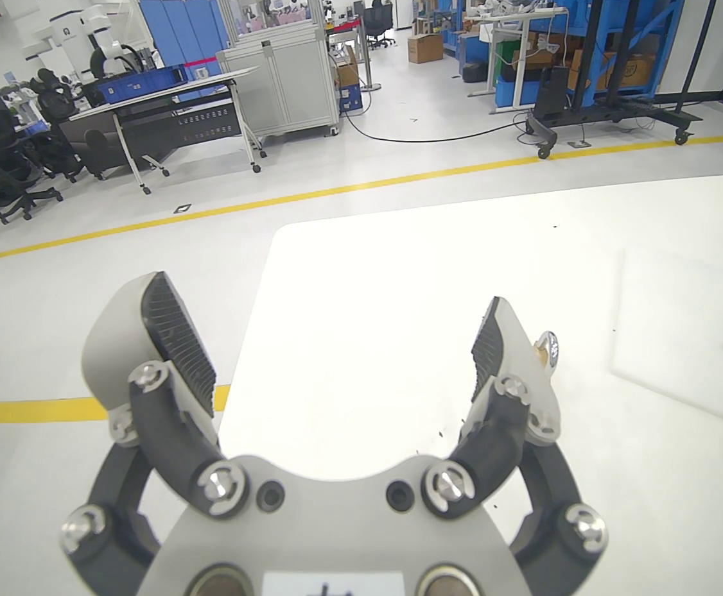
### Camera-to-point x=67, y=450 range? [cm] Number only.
105

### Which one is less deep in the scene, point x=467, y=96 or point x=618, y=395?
point x=618, y=395

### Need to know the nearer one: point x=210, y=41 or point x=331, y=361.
point x=331, y=361

